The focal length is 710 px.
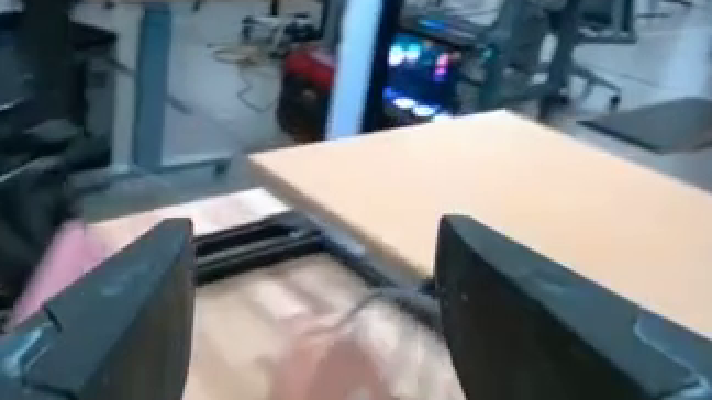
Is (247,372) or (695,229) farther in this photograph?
(695,229)

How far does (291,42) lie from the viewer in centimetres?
396.2

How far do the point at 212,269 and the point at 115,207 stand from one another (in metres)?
1.610

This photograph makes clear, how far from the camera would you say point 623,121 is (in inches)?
160.26

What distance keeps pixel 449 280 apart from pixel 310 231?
84.9 cm

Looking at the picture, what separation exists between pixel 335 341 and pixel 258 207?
19.98 inches

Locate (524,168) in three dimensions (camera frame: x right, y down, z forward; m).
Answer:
(0.302, -0.062, 1.360)

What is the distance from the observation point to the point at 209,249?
0.883 m

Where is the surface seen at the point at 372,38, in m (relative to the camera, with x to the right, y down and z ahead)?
(0.045, -0.481, 2.107)

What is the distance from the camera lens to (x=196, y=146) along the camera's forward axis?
278.0 centimetres

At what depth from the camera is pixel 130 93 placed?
8.139 feet

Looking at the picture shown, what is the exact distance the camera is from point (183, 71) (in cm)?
357.3

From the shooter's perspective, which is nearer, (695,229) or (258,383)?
(258,383)

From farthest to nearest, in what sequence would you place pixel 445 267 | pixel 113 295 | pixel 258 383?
1. pixel 258 383
2. pixel 445 267
3. pixel 113 295

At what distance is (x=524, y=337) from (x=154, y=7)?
2.320m

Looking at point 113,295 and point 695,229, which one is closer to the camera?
point 113,295

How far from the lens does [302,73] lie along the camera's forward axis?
2950mm

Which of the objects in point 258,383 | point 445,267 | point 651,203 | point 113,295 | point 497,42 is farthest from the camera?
point 497,42

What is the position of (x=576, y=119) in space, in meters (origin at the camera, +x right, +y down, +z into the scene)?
(1.166, -0.441, 3.989)

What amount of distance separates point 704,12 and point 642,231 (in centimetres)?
441.3

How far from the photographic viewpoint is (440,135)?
4.734ft

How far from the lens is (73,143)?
1.453ft

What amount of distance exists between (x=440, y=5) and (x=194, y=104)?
4.492 feet
